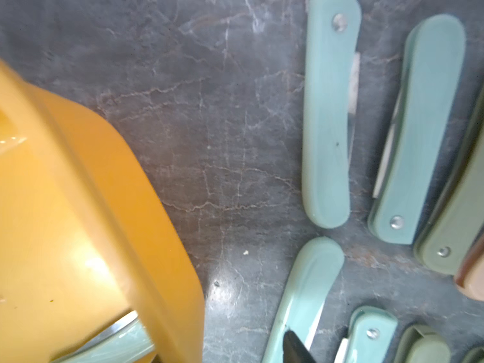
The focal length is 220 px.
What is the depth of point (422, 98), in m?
0.099
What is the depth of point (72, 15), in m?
0.103
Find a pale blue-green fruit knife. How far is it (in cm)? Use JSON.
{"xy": [434, 51], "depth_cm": 9.6}
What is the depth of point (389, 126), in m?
0.107
